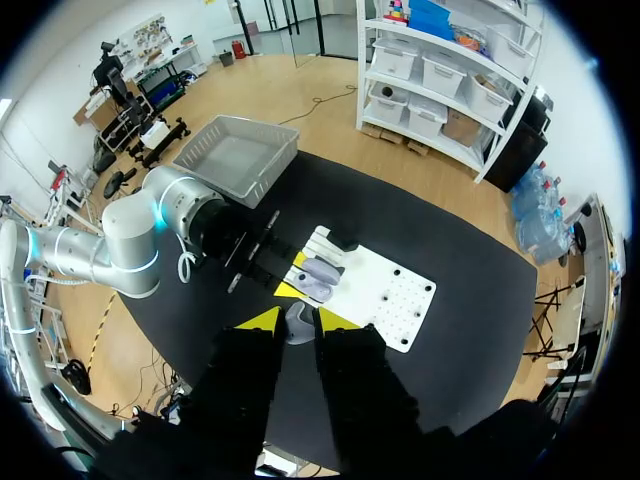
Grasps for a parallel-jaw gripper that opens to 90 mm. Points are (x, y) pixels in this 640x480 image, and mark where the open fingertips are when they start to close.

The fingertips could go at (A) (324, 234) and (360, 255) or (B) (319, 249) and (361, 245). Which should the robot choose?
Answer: A

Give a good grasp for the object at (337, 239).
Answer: [[335, 255], [346, 237]]

